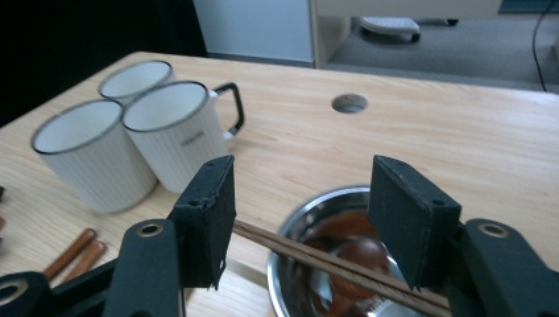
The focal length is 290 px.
Input: Of the two, point 307,138 and point 521,25, which one is farther back?
Output: Point 521,25.
Input: Give me the depth of point 530,32.
Output: 164 centimeters.
Input: Could you estimate how far point 256,35 is from the camera?
Output: 169 centimeters.
Input: Calculate the distance from point 256,35 to point 521,25.
Output: 160 centimeters.
Input: Quick one: depth of point 214,184?
Output: 8 centimeters.
Input: Point 381,103 — depth?
Output: 39 centimeters.
Input: Estimate the distance from the camera to point 212,42.
Output: 186 centimeters.
Input: Find the distance between point 212,42 and point 214,184.
Output: 197 centimeters.
